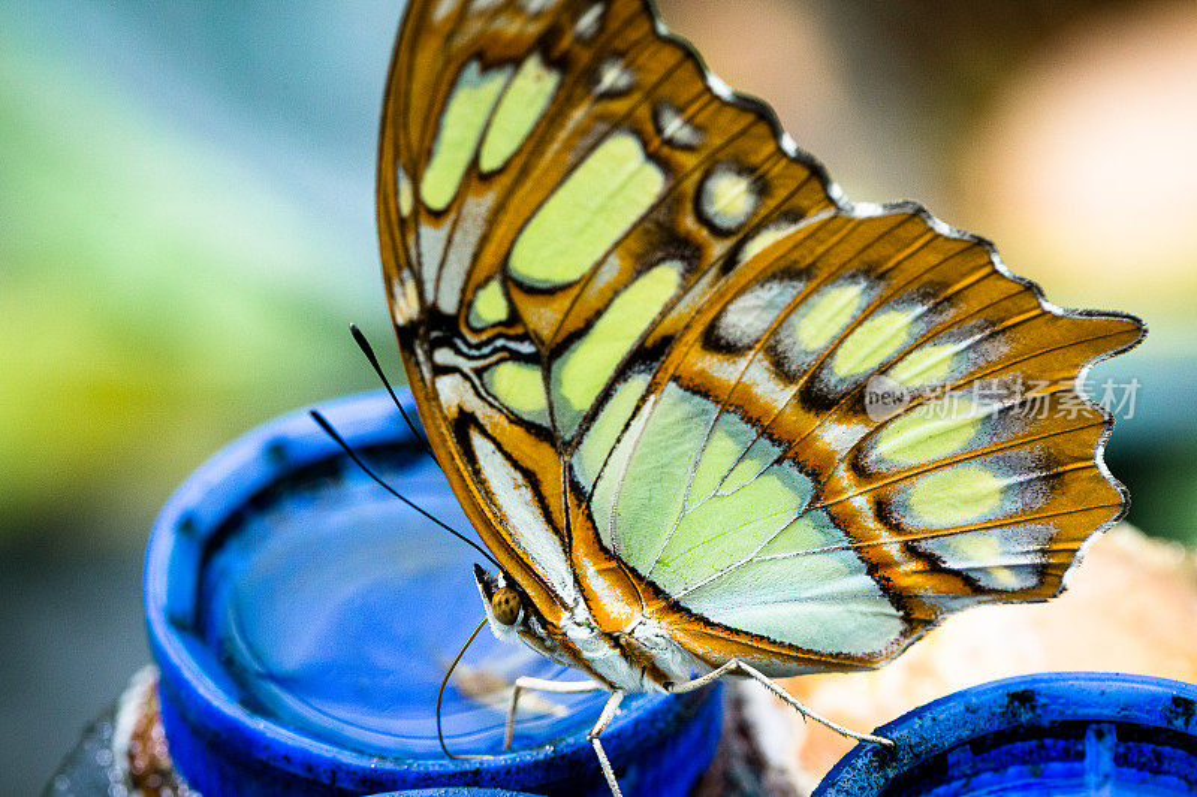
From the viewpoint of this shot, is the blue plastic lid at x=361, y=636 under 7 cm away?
no

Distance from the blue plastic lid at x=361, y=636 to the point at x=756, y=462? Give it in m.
0.029 m

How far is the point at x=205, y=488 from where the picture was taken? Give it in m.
0.117 m

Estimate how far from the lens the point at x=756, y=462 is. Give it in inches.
4.2 in

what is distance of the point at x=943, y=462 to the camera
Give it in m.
0.106 m

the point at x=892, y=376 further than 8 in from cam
no

